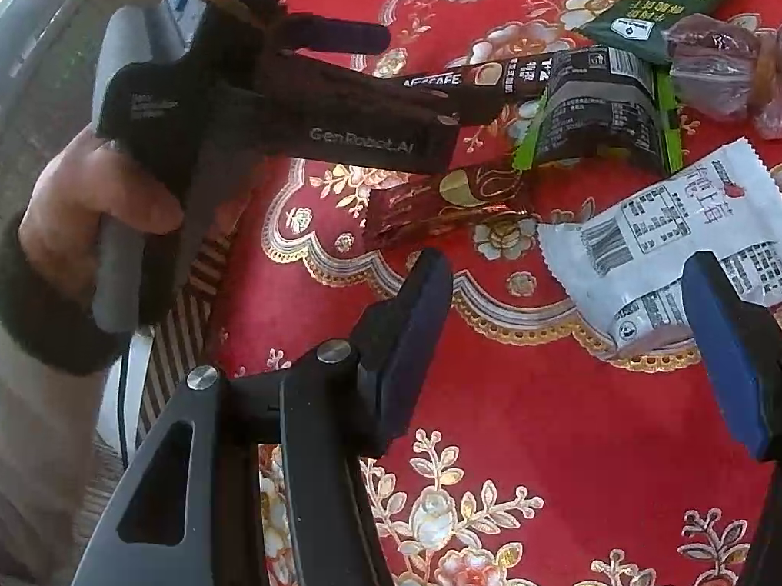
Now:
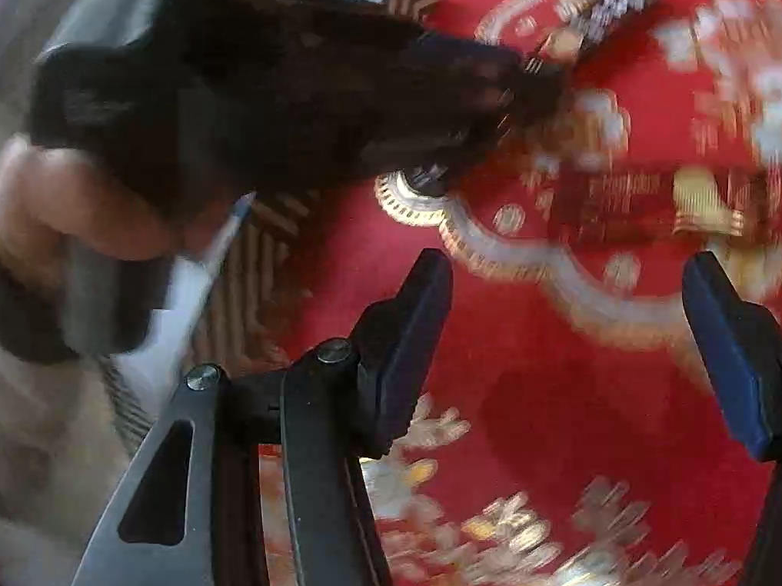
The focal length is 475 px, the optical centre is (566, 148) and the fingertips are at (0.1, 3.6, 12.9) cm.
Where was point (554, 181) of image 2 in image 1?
[367, 205]
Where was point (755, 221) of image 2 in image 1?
[503, 200]
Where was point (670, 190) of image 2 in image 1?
[439, 191]
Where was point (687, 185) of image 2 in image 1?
[449, 183]
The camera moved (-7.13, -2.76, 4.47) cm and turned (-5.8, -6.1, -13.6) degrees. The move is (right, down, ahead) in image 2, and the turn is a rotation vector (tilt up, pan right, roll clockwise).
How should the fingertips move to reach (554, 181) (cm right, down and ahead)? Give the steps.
Same point in image 1: (367, 205)
Lens distortion: too large to triangulate
Depth ≈ 18.9 cm
Right of the camera = (x - centre x) * depth / focal length = (554 - 566) * 18.9 / 475 = -0.5 cm
Down from the camera = (y - centre y) * depth / focal length = (181 - 148) * 18.9 / 475 = 1.3 cm
From the fingertips = (right, down, depth) - fingertips = (-0.5, 1.3, 18.9) - (0.1, 3.6, 12.9) = (-0.6, -2.3, 6.0) cm
Is that point where the fingertips would close? no
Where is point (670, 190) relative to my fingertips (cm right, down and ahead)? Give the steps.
Same point in image 1: (439, 191)
Lens distortion: small
Without the rotation = (439, 191) rotated by (5.8, 6.1, 13.6) degrees = (491, 118)
Disparity in x = 491 - 670 = -179 px
Pixels from centre = 491 - 566 = -75 px
Depth = (focal length * move right - pixels from centre * move ahead) / disparity = (475 * (-7.13) - (-75) * 4.47) / (-179) = (-3386.75 - (-335.25)) / (-179) = -3051.5 / (-179) = 17.0 cm
Right of the camera = (x - centre x) * depth / focal length = (670 - 566) * 17.0 / 475 = 3.7 cm
Down from the camera = (y - centre y) * depth / focal length = (190 - 148) * 17.0 / 475 = 1.5 cm
From the fingertips = (right, down, depth) - fingertips = (3.7, 1.5, 17.0) - (0.1, 3.6, 12.9) = (3.6, -2.1, 4.1) cm
Is that point where the fingertips would close? no
